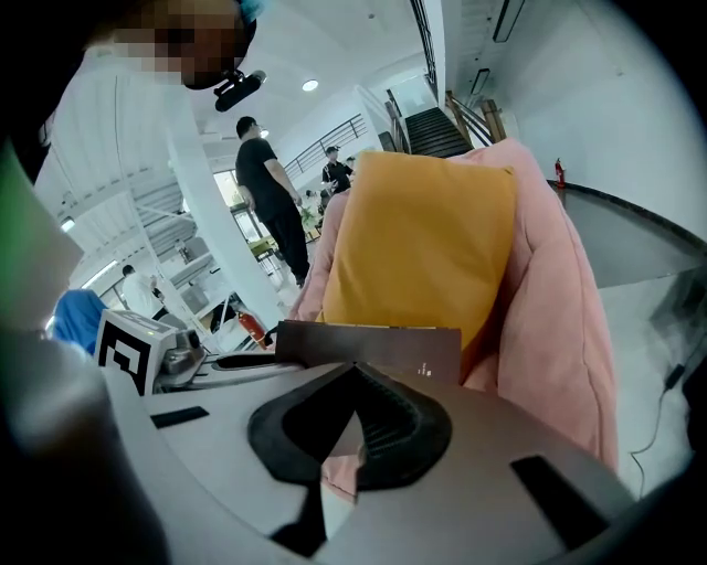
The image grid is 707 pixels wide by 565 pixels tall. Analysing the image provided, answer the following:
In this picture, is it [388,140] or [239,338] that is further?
[388,140]

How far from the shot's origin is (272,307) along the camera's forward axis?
1464 millimetres

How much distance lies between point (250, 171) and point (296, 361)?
156.3cm

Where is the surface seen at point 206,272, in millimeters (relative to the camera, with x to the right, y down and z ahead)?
(-1522, -120, 1375)

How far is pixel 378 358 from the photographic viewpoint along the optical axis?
16.3 centimetres

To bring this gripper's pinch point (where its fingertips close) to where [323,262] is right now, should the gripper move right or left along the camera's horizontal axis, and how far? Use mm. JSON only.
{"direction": "left", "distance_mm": 92}

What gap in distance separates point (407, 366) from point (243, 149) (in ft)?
5.789

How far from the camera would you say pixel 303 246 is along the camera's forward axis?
58.50 inches

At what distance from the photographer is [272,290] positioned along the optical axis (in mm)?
1470

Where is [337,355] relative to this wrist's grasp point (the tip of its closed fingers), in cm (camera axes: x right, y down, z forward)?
(-1.1, 1.9, 5.3)

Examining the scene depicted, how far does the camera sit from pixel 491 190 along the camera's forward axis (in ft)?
0.781

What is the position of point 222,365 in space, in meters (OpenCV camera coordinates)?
(-0.143, 0.088, 0.142)

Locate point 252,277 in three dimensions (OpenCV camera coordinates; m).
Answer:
(-0.897, -0.054, 1.327)

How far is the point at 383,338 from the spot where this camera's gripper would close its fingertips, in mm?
71

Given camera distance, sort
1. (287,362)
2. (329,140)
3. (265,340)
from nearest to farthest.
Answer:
(287,362), (265,340), (329,140)

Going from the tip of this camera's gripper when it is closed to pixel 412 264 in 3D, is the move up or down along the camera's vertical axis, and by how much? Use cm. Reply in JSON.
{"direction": "up", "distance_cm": 8.7}

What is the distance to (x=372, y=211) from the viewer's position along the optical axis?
308 millimetres

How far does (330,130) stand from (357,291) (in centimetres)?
754.2

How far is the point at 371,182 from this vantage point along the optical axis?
315 mm

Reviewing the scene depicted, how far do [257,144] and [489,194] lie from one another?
1.627 metres

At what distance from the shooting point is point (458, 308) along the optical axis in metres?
0.271

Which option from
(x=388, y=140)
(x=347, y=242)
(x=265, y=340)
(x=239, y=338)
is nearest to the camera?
(x=347, y=242)

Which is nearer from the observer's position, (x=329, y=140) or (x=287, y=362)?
(x=287, y=362)

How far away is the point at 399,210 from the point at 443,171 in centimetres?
12.4

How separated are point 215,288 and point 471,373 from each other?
2111mm

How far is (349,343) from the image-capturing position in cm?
16.4

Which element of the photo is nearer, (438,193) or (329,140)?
(438,193)
